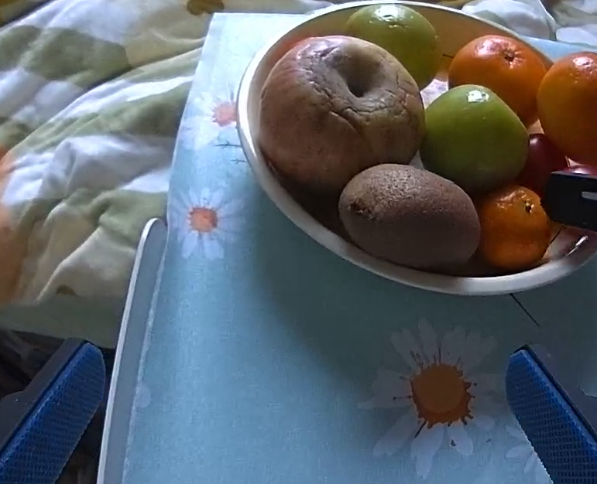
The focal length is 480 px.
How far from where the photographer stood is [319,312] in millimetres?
199

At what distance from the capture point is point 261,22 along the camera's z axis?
32.0cm

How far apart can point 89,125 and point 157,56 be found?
16.5cm

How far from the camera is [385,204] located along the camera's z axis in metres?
0.16

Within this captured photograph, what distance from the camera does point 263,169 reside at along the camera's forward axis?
0.628 feet

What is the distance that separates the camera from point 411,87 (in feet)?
0.62

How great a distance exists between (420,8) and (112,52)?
443mm

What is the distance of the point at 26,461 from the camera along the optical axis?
7.4cm

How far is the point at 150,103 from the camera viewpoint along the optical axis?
0.46 m

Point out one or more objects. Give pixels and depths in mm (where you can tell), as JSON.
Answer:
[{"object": "rumpled flowered quilt", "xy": [1, 59], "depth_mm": 519}, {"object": "white-edged table", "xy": [132, 338], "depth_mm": 159}, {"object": "bowl", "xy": [251, 106]}]

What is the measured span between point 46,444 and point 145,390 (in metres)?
0.10

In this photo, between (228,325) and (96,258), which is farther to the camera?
(96,258)

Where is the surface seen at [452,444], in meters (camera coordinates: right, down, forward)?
(0.060, 0.081, 0.169)

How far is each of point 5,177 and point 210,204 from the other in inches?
15.15

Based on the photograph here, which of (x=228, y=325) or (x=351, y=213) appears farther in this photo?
(x=228, y=325)

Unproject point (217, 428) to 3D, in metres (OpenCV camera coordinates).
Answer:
(-0.031, 0.072, 0.171)

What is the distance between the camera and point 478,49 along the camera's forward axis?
8.76 inches

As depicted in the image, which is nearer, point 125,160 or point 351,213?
point 351,213
